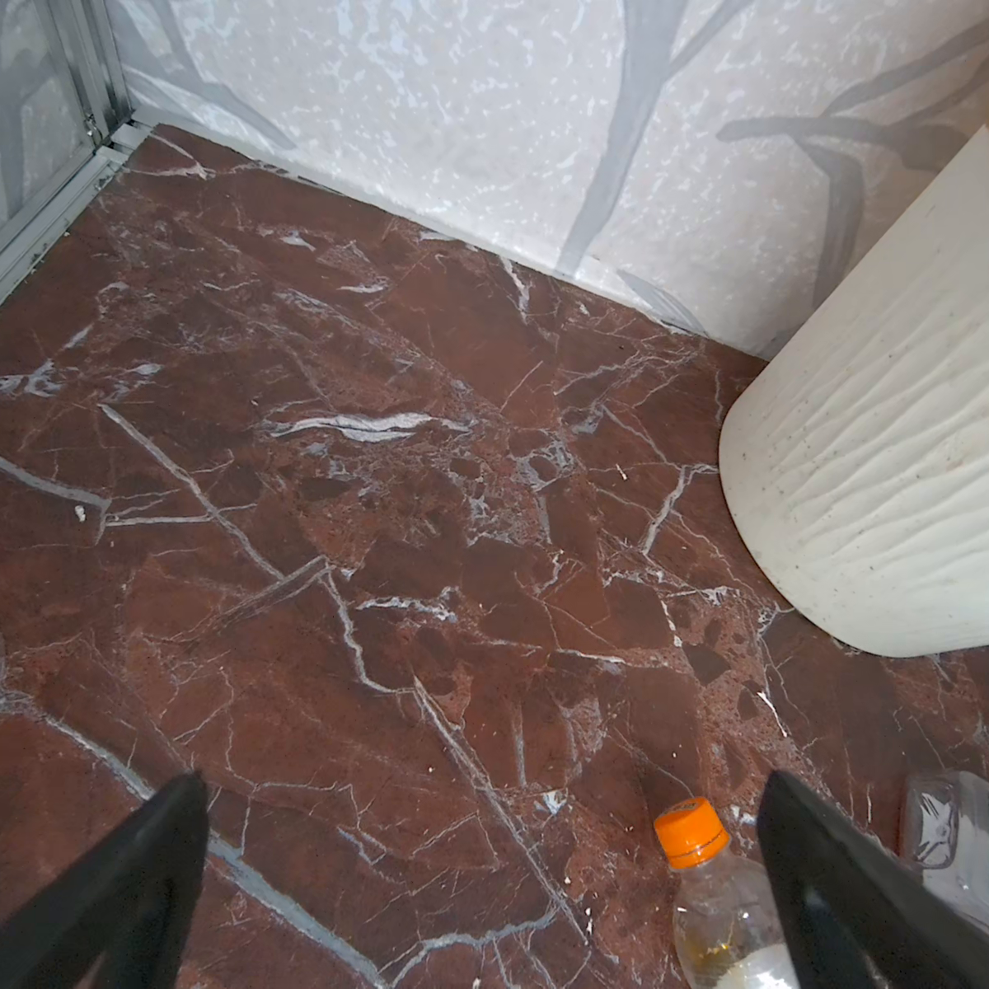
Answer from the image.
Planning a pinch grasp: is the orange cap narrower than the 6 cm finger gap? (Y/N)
Y.
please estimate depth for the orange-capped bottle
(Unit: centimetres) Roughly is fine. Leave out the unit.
24
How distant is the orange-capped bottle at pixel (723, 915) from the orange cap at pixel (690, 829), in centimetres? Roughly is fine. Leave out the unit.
3
